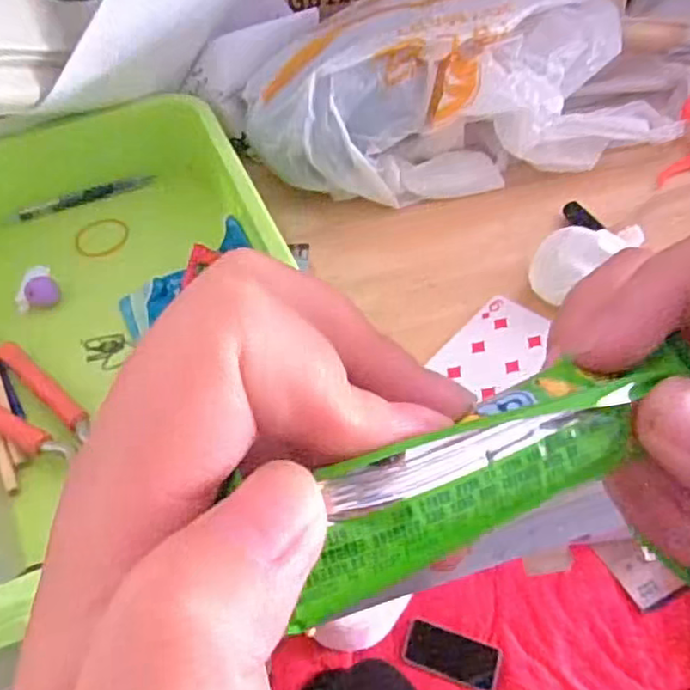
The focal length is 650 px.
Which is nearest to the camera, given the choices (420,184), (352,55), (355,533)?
(355,533)

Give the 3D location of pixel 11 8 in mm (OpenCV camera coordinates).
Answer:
(-224, -227, 426)

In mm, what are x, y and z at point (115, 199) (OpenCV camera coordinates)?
(-184, -117, 515)

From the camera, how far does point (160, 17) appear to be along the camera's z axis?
1.499ft

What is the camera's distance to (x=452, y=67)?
0.45 meters

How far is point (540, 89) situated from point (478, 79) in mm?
43

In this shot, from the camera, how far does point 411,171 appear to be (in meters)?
0.49

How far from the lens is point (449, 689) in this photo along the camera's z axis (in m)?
1.09

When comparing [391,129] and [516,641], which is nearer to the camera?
[391,129]

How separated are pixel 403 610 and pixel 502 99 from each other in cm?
94.7

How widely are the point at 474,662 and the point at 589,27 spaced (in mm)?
987

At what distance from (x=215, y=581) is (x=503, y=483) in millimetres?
58

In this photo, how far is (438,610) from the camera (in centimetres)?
114.9

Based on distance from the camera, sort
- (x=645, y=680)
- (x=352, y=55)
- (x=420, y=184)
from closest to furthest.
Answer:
(x=352, y=55) → (x=420, y=184) → (x=645, y=680)

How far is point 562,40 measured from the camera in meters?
0.46

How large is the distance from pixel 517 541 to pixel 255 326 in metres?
0.30

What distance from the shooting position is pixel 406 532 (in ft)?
0.37

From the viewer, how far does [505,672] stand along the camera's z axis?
1086 millimetres

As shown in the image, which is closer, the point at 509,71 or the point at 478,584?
the point at 509,71

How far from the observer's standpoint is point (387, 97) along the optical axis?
17.77 inches

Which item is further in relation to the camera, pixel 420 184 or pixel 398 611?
pixel 398 611

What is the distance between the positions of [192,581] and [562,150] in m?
0.48

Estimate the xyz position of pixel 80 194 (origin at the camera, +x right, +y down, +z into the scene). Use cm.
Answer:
(-21.3, -12.1, 51.7)
